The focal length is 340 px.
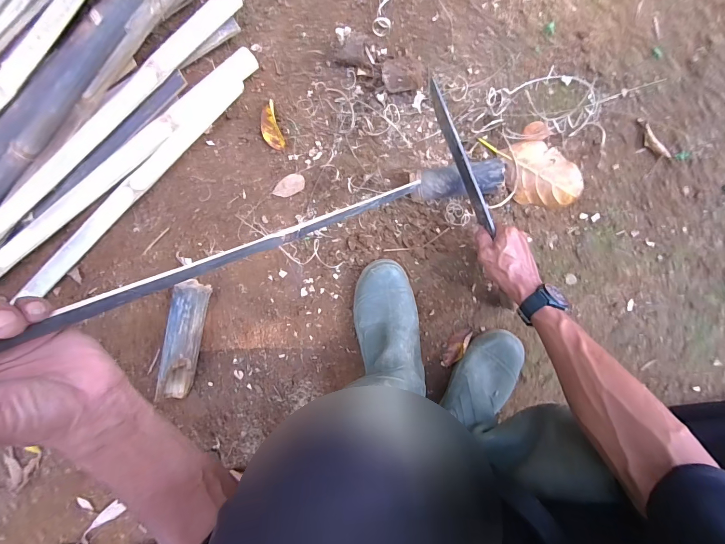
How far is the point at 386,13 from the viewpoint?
1.758 feet

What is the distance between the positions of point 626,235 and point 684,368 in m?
0.25

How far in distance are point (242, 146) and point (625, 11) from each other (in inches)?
24.05

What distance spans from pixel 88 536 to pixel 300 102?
896 millimetres

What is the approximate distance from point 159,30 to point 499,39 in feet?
1.79

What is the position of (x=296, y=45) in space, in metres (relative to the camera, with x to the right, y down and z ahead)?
(-0.110, -0.375, 0.564)

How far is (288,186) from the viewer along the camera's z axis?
57.7cm

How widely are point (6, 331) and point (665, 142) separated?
0.76 metres

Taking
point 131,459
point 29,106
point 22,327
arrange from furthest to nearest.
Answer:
1. point 29,106
2. point 131,459
3. point 22,327

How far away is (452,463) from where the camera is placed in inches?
12.43

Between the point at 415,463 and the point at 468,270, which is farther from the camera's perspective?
the point at 468,270

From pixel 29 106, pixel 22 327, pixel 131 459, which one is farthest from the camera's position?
pixel 29 106

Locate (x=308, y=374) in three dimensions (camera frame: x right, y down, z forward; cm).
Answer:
(-9.8, 18.7, 61.9)

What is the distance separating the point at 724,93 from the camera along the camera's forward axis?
0.49m

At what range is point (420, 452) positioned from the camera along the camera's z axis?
0.30m

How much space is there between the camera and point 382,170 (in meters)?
0.56

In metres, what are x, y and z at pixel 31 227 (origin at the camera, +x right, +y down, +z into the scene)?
(-0.564, -0.076, 0.579)

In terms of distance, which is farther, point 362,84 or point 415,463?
point 362,84

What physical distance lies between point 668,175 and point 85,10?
0.95m

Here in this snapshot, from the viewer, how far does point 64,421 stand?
0.22 m

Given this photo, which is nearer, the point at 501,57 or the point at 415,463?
the point at 415,463

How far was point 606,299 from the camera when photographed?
555mm

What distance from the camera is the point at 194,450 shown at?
29.9cm
